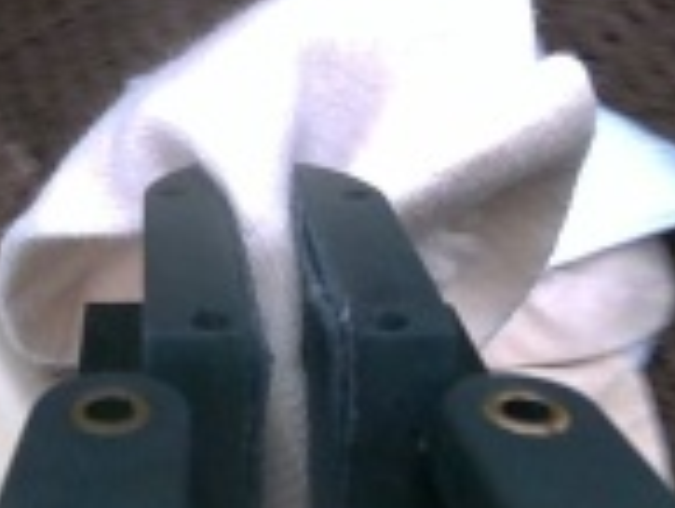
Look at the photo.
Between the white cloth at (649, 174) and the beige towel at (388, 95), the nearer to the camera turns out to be the beige towel.
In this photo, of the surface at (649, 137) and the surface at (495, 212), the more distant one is the surface at (649, 137).
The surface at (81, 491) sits 0.062 m from the camera.
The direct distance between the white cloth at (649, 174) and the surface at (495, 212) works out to 0.175 m.
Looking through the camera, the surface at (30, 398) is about 0.340 m away.
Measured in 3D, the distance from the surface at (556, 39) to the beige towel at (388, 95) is 0.249 m.
